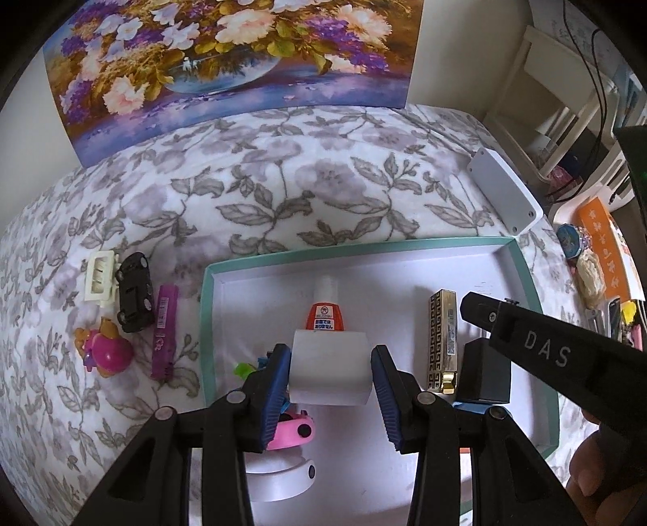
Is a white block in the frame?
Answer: Yes
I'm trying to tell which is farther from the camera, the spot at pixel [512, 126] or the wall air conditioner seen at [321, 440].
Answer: Not found
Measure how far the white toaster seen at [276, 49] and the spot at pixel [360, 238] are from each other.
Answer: No white toaster in this image
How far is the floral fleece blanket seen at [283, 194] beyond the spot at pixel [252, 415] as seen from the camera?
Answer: About 16.2 centimeters
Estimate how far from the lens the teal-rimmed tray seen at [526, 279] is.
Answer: About 19.1 centimeters
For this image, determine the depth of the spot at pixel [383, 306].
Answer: About 19.4 centimeters
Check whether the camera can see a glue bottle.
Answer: Yes
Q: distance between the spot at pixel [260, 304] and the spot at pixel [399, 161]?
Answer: About 22.0 centimeters
